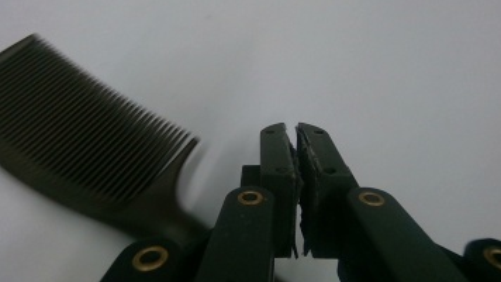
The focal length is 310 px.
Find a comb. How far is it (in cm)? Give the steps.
Location: (89, 148)
Endpoints: (56, 200), (122, 96)
Size in the image = sqrt((122 - 56)**2 + (200 - 96)**2) = 123 px
True size ~ 5.1 cm
Depth = focal length * true size / size in the image = 310 * 5.1 / 123 = 12.9 cm
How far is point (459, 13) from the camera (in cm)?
18.5
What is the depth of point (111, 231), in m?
0.120
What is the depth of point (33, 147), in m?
0.125
